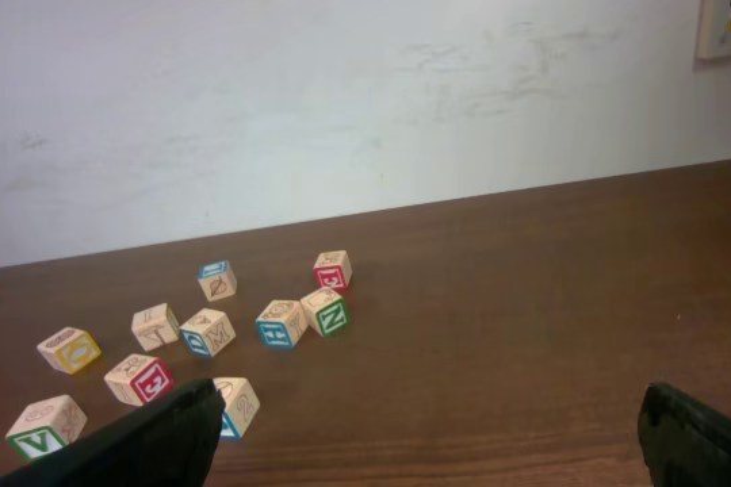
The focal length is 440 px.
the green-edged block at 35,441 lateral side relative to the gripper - left
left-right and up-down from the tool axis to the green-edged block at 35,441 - left by 290 mm, then down by 196 mm
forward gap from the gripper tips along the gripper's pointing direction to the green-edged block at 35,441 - 157 mm
